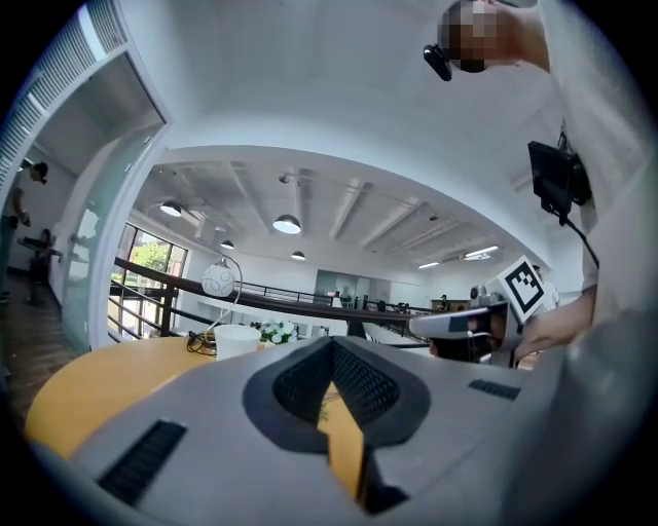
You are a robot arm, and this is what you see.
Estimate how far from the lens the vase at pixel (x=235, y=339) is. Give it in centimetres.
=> 18.6 cm
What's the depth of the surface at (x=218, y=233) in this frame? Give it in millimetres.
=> 5029 mm
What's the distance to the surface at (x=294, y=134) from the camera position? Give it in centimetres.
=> 103.8 cm
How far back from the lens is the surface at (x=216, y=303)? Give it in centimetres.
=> 499.5 cm
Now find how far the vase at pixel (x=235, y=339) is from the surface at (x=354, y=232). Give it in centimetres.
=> 556.2 cm
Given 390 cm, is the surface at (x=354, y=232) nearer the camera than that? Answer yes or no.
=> No
